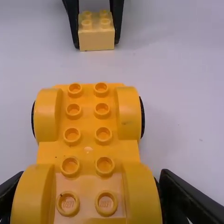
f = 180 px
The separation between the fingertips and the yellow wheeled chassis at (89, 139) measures 2.2 cm.
